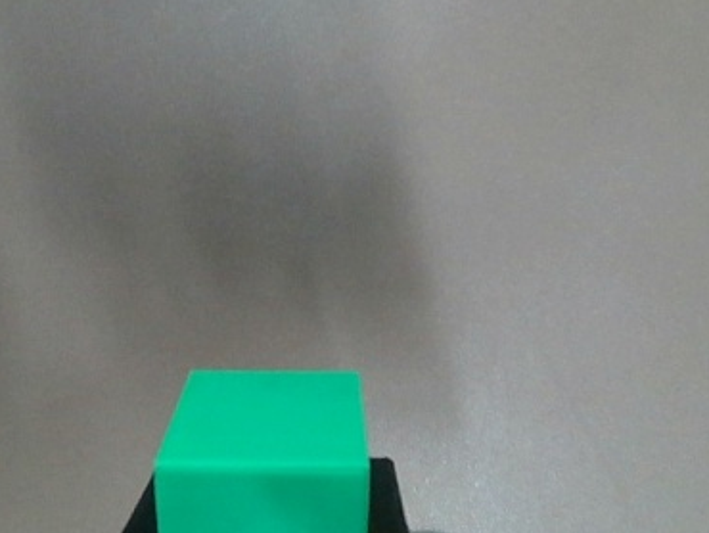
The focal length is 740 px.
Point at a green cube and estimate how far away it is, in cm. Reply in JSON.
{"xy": [265, 451], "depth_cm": 11.9}
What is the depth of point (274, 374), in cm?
15.2
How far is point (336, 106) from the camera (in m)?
0.263
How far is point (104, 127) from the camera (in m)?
0.265
